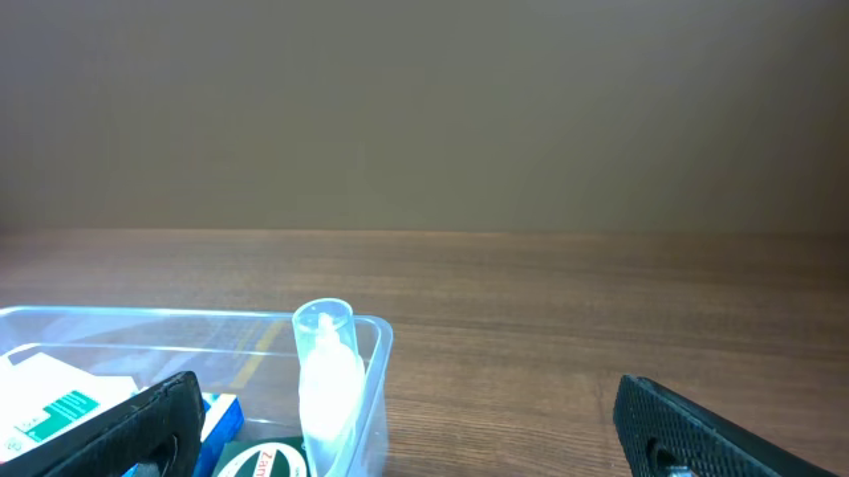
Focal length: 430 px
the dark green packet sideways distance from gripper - 9.4 cm left.
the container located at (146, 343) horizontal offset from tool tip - 20.5 cm left.
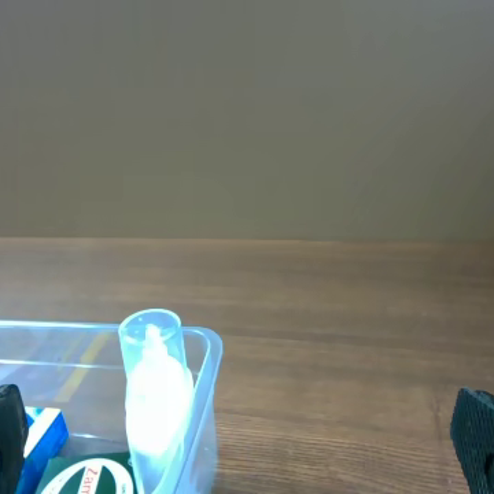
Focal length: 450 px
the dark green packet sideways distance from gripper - 9.6 cm left.
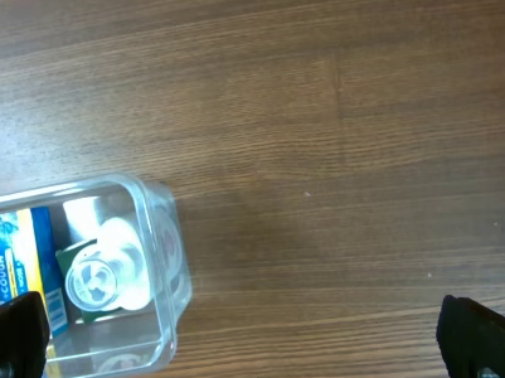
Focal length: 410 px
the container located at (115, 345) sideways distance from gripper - 11.9 cm left.
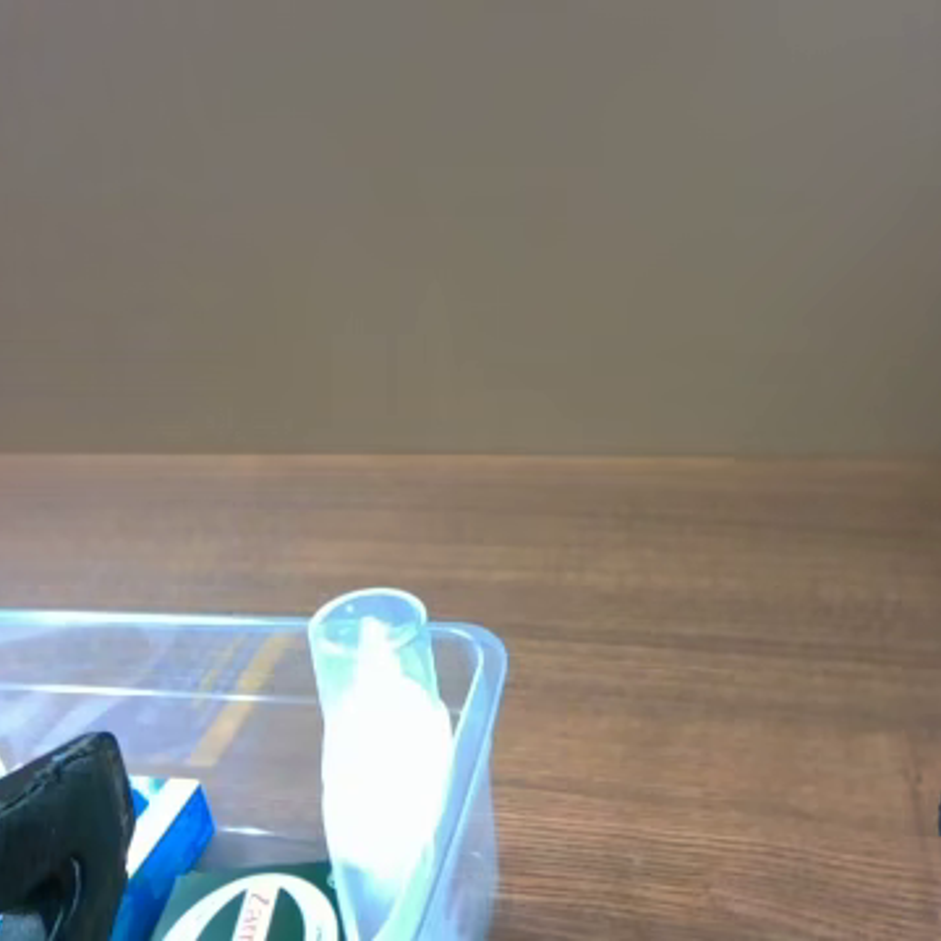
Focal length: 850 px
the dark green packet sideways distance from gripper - 9.3 cm left.
